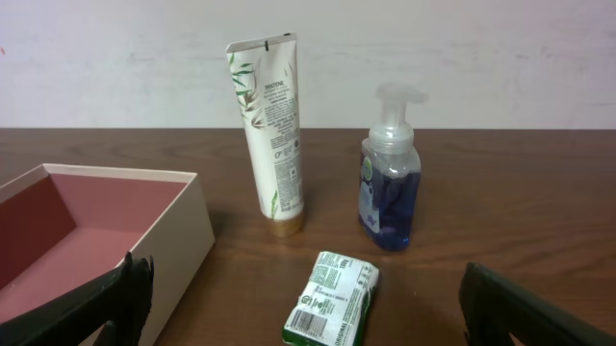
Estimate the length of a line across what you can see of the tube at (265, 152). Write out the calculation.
Physical size: about 19.8 cm
Opposite edges: (261, 38), (269, 227)
Size in pixels = sqrt((269 - 261)^2 + (227 - 38)^2) = 189 px
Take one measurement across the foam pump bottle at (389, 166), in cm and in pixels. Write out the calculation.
Physical size: about 5.7 cm
Opposite edges: (361, 165), (420, 168)
Size in pixels = sqrt((420 - 361)^2 + (168 - 165)^2) = 59 px
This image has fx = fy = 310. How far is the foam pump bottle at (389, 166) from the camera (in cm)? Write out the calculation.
Depth = focal length * physical size / size in pixels = 310 * 5.7 / 59 = 29.9 cm
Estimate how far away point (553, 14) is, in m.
0.471
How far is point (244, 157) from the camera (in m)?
0.533
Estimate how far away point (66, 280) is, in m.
0.315
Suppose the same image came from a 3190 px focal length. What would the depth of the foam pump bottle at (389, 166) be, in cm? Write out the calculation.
Depth = focal length * physical size / size in pixels = 3190 * 5.7 / 59 = 308.2 cm
